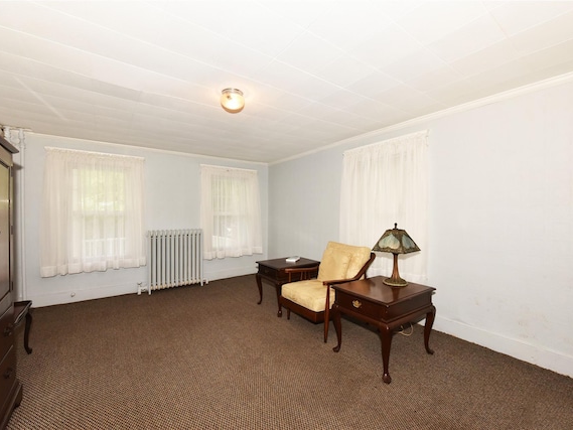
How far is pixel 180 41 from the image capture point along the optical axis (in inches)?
69.0

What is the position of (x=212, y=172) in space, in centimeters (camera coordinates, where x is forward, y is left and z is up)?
(514, 136, 79)

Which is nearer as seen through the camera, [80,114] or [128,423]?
[128,423]

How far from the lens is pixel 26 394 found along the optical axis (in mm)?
2056

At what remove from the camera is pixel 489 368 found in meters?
2.30

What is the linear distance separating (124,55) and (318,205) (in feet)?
10.8

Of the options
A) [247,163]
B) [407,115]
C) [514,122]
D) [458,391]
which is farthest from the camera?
[247,163]

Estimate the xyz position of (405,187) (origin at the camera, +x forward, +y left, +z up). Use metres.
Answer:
(3.24, -1.42, 0.32)

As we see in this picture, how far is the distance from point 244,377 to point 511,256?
8.55 ft

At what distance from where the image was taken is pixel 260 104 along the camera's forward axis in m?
2.74

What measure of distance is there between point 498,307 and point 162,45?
11.6ft

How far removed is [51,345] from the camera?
2778mm

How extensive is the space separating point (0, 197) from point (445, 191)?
3.67 metres

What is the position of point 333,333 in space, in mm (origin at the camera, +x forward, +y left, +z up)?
(3019, -527, -1313)

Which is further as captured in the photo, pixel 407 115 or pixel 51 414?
pixel 407 115

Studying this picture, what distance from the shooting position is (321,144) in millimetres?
4315

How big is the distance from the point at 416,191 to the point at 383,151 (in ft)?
2.30

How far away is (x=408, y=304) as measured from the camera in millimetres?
2339

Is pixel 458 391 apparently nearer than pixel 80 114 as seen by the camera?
Yes

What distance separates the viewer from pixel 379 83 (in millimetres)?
2288

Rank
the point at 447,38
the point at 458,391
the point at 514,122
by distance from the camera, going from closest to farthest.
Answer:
1. the point at 447,38
2. the point at 458,391
3. the point at 514,122

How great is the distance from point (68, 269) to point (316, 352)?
146 inches

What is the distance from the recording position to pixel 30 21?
1.60 metres
